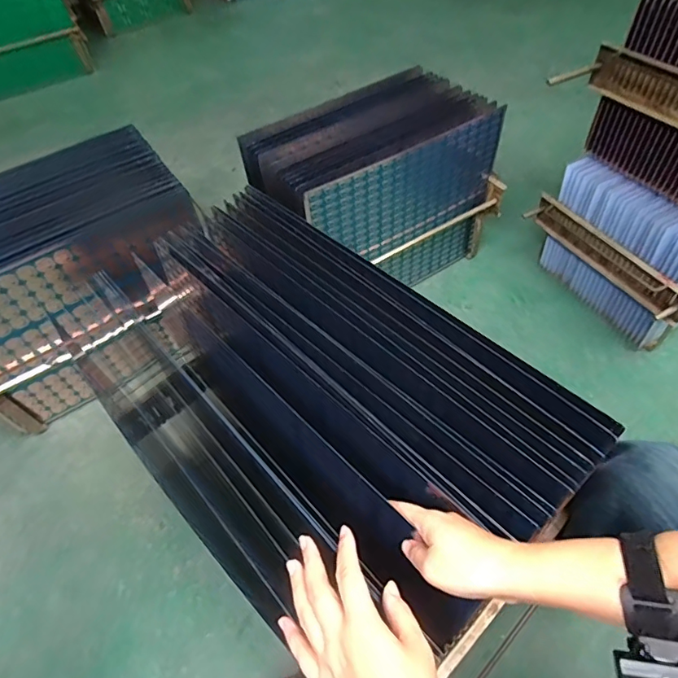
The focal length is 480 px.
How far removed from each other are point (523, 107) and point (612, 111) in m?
0.772

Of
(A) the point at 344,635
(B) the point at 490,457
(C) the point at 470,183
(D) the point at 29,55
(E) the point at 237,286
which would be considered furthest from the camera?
(D) the point at 29,55

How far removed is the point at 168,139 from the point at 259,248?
1.302 metres

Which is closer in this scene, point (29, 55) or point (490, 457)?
point (490, 457)

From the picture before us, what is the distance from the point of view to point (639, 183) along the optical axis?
3.261 ft

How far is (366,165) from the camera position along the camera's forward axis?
90.4 cm

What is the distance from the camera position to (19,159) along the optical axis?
1.983m

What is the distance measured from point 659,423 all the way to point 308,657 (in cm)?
96.1

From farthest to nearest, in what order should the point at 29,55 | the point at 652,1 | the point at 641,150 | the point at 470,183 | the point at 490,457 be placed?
1. the point at 29,55
2. the point at 470,183
3. the point at 641,150
4. the point at 652,1
5. the point at 490,457

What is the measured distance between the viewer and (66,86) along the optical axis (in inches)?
85.84

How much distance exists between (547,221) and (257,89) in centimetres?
137.3

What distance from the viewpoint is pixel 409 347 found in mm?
537

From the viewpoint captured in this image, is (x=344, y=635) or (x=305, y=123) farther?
(x=305, y=123)

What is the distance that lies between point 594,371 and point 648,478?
0.687 meters

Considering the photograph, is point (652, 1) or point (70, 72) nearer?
point (652, 1)

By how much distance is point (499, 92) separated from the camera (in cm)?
170.8

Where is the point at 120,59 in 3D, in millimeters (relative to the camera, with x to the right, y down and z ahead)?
(-1045, -1341, 2305)

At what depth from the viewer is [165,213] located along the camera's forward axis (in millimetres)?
939

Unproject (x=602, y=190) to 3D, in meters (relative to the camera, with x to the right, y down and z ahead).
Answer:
(0.553, -0.311, 1.010)

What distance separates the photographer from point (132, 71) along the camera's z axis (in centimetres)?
222.7

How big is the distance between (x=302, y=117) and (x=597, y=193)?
0.659 meters

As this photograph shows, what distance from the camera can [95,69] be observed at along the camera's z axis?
221.0 cm

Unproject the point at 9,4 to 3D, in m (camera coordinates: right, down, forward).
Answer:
(-1.305, -1.325, 1.905)
